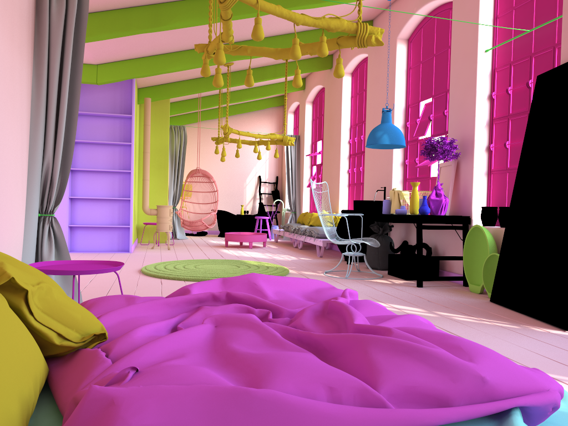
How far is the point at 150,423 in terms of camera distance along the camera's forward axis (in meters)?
1.13

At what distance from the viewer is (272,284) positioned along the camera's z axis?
2688mm

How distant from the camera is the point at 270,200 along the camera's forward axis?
47.8 feet

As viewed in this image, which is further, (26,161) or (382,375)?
(26,161)

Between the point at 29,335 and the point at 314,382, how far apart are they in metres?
0.85

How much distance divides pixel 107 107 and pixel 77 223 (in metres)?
2.05

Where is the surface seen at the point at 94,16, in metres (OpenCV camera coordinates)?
(-2.12, -2.27, 5.51)

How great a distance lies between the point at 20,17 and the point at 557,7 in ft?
15.6

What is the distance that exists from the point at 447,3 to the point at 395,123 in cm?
182

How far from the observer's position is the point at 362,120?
30.9 feet

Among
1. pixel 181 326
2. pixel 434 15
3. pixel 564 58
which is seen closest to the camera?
pixel 181 326

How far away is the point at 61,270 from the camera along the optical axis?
2931 mm

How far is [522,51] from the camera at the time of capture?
5.26 metres

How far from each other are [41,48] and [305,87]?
915 cm

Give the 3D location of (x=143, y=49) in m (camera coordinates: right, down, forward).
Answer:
(-2.05, -2.49, 7.21)

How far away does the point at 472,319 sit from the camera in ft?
13.1

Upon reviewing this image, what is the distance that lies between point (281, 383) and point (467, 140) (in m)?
5.16

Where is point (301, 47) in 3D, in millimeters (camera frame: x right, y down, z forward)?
(167, -1631, 4699)

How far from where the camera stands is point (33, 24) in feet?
12.5

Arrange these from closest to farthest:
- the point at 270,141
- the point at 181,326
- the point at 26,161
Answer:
the point at 181,326
the point at 26,161
the point at 270,141

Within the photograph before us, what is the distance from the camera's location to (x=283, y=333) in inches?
75.0

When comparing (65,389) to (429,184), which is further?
(429,184)

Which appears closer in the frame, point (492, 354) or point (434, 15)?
point (492, 354)
